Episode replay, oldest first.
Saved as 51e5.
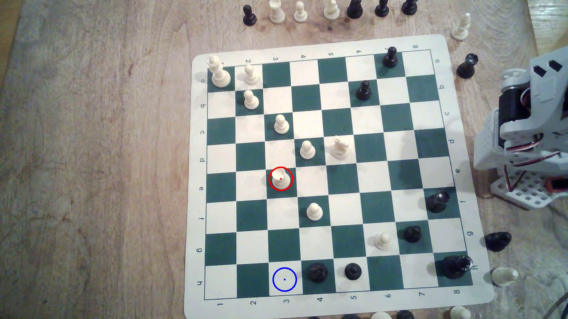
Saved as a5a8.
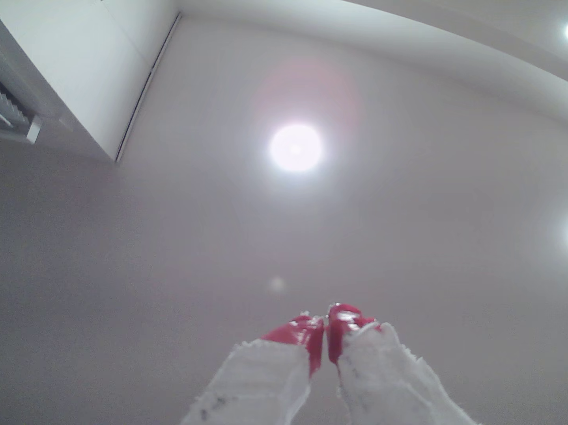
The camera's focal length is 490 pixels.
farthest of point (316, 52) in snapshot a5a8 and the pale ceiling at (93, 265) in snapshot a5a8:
point (316, 52) in snapshot a5a8
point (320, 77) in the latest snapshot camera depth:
85.4 centimetres
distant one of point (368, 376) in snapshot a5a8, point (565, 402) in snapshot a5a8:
point (565, 402) in snapshot a5a8
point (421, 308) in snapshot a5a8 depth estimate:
76.4 centimetres
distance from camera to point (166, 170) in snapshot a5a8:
79.3 centimetres
